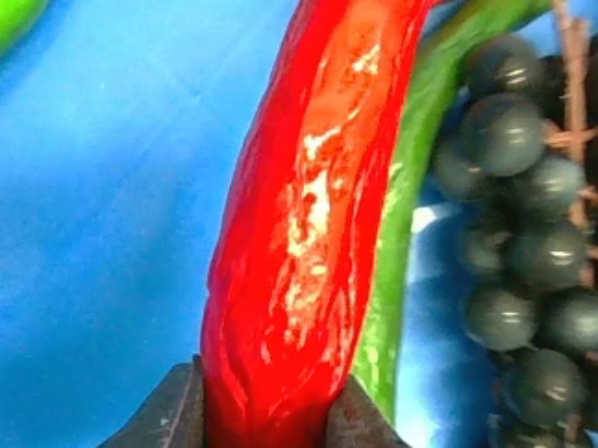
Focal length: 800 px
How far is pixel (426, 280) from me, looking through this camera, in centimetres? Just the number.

21.8

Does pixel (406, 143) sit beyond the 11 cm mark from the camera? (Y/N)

Y

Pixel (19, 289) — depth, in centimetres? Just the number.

20.0

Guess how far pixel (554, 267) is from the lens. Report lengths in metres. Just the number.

0.183

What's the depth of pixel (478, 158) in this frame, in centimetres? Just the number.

18.1

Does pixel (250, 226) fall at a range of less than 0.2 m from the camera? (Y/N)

Y

